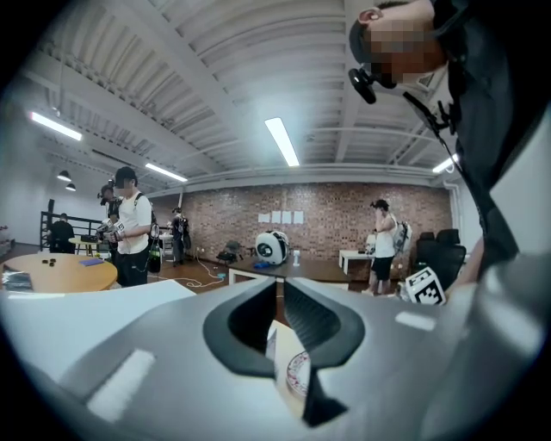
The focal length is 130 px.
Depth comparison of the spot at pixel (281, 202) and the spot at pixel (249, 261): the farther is the spot at pixel (281, 202).
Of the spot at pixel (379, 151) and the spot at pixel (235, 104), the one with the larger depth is the spot at pixel (379, 151).
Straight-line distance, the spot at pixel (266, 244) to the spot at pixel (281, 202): six feet.
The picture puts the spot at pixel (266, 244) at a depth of four feet.
